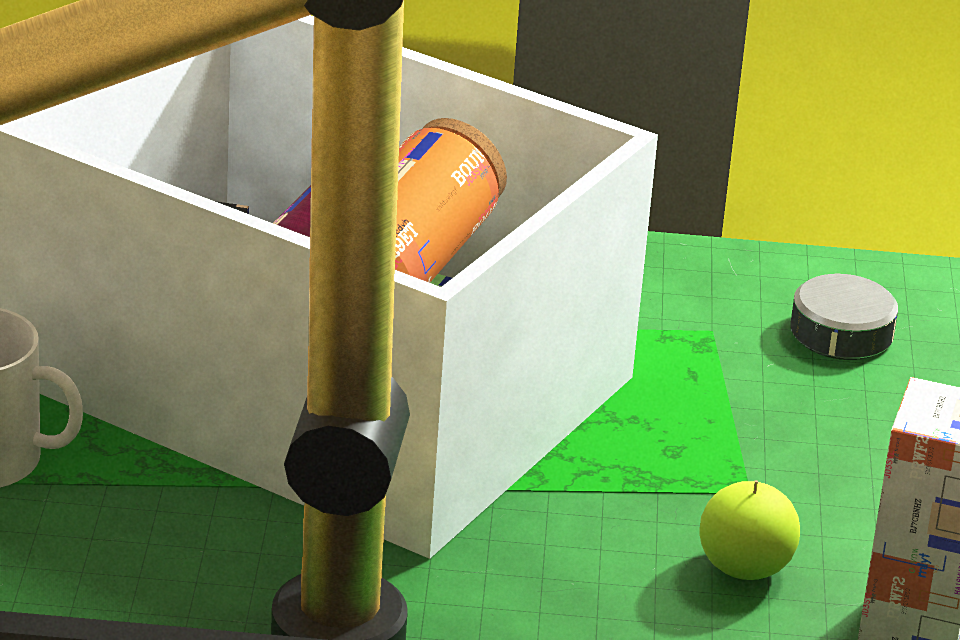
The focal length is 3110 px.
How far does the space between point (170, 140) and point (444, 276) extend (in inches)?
10.15

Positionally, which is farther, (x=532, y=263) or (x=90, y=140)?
(x=90, y=140)

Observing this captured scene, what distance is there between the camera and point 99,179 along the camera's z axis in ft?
7.43

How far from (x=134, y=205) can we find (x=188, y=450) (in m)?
0.20

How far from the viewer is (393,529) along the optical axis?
2.26 meters

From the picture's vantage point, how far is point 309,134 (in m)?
2.53

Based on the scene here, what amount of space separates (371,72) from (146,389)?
20.29 inches

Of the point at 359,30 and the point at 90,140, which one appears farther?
the point at 90,140

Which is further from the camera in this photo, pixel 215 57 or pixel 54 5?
pixel 54 5

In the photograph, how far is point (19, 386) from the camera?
7.412 ft

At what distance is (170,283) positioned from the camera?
2271 mm

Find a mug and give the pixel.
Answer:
[26,400]

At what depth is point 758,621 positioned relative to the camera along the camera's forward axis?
87.17 inches

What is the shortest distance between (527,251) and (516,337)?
0.07m

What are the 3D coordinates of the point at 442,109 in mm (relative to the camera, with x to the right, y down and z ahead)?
(-29, -165, 2441)

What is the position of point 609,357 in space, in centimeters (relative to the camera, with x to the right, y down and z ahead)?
(10.1, 2.9, 241.8)

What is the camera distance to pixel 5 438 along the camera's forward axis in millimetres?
2272

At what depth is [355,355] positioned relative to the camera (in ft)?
6.57
